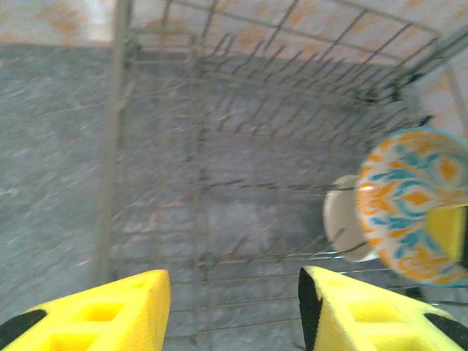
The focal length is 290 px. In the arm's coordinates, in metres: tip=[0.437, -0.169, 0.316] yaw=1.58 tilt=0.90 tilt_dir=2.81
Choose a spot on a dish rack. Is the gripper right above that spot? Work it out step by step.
Dish rack: at (235, 128)
Spot straight below the gripper: (143, 289)
Gap right in the image ≈ 0.120 m
Gap up in the image ≈ 0.248 m
Image right, in the arm's axes = (cos(yaw), sin(yaw)) = (cos(1.58), sin(1.58)) = (-0.009, 1.000)
Image up, in the arm's axes = (-sin(yaw), cos(yaw)) = (-1.000, -0.009)
Move = gap right * image right + gap up * image up = 0.120 * (-0.009, 1.000) + 0.248 * (-1.000, -0.009) = (-0.249, 0.118) m
Goal = tip + move = (0.437, -0.169) + (-0.249, 0.118) = (0.188, -0.051) m
Distance to move = sqrt((-0.249)^2 + 0.118^2) = 0.276 m
Lined up (within 0.02 m)? 0.276 >= 0.02, so no
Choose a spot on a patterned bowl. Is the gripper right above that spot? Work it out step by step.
Patterned bowl: at (414, 173)
Spot straight below the gripper: (143, 289)
Gap right in the image ≈ 0.203 m
Gap up in the image ≈ 0.093 m
Image right, in the arm's axes = (cos(yaw), sin(yaw)) = (cos(1.58), sin(1.58)) = (-0.009, 1.000)
Image up, in the arm's axes = (-sin(yaw), cos(yaw)) = (-1.000, -0.009)
Move = gap right * image right + gap up * image up = 0.203 * (-0.009, 1.000) + 0.093 * (-1.000, -0.009) = (-0.095, 0.202) m
Goal = tip + move = (0.437, -0.169) + (-0.095, 0.202) = (0.342, 0.033) m
Distance to move = sqrt((-0.095)^2 + 0.202^2) = 0.223 m
Lined up (within 0.02 m)? 0.223 >= 0.02, so no
